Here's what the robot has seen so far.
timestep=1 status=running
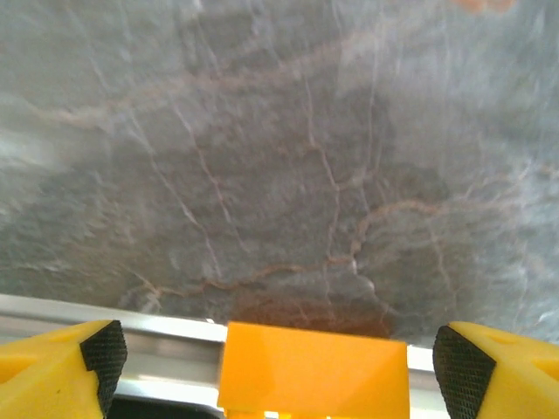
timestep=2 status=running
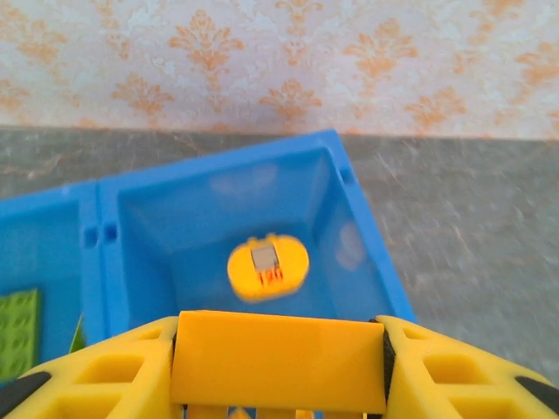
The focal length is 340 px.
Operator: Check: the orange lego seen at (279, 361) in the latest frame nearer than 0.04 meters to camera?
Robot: no
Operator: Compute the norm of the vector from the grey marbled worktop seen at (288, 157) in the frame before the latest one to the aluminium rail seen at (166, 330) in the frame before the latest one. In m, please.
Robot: 0.059 meters
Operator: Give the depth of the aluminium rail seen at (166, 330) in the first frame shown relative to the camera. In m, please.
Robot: 0.095 meters
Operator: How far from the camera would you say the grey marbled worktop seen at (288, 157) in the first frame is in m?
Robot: 0.077 meters
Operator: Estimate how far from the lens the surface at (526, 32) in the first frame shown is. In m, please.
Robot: 0.068 meters
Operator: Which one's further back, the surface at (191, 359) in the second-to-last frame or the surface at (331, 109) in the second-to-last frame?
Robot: the surface at (191, 359) in the second-to-last frame
